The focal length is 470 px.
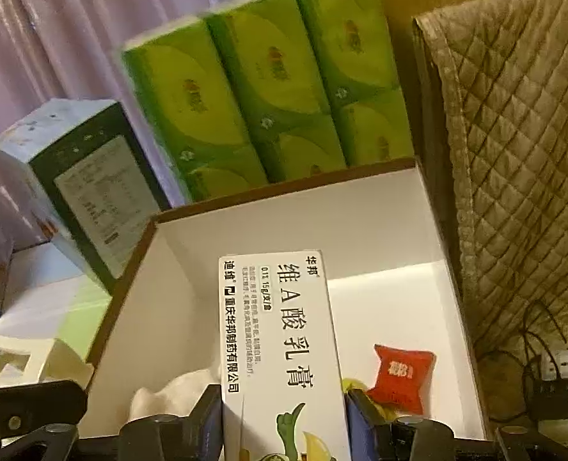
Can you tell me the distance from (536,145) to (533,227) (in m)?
0.12

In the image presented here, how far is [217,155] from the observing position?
0.46 meters

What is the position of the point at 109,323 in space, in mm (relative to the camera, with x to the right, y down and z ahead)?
(-131, 68, 340)

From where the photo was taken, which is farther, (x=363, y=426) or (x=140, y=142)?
(x=140, y=142)

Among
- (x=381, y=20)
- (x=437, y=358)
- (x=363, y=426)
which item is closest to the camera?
(x=363, y=426)

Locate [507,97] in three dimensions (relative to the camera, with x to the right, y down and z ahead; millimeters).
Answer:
(264, -164, 514)

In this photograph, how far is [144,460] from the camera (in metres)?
0.08

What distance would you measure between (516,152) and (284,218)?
31.6cm

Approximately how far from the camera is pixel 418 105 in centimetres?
56.9

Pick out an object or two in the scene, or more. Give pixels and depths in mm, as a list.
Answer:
- white box (183,284): 465 mm

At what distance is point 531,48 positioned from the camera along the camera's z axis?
48.2cm

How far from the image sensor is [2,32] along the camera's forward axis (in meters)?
1.26

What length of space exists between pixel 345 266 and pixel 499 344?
39.6cm

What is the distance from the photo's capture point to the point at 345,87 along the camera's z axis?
459mm

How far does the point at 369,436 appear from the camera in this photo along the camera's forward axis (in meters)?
0.10

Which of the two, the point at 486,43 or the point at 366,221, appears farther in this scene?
the point at 486,43

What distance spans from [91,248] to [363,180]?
32.0 centimetres

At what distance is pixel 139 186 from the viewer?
0.55m
